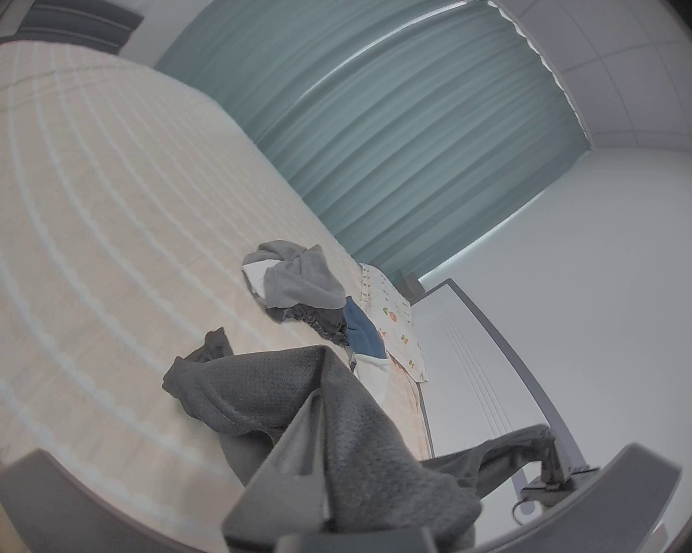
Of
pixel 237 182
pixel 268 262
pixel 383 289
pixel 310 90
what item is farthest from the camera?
pixel 310 90

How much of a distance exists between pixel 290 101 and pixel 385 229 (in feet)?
4.07

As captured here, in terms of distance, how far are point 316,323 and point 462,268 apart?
1.30 metres

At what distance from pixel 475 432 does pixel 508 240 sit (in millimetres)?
1289

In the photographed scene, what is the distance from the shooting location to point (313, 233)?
1.05 metres

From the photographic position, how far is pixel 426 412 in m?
0.74

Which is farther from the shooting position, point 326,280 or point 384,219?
point 384,219

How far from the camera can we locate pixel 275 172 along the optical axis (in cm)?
115.4

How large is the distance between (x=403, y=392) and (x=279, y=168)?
1.67 meters

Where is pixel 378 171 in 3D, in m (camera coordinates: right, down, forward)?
(0.245, -0.774, 1.478)

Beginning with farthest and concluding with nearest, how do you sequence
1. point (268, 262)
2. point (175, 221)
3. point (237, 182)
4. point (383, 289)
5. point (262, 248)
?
1. point (383, 289)
2. point (237, 182)
3. point (262, 248)
4. point (268, 262)
5. point (175, 221)

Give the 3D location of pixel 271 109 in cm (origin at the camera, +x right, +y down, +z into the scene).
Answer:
(-55.1, -128.6, 133.5)

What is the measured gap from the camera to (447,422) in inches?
25.67

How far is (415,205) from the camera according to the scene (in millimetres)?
1556

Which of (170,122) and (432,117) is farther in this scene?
(432,117)

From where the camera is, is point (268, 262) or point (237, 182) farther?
point (237, 182)

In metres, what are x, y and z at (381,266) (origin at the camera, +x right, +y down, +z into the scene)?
(0.298, -0.081, 1.776)

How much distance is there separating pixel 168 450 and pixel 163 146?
2.196 feet

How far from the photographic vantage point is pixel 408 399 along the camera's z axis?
2.471ft

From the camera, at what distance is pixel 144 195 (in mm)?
294

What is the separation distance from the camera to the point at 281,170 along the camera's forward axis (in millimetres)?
1518

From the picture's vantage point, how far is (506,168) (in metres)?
1.36

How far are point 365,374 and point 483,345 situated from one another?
2.093ft
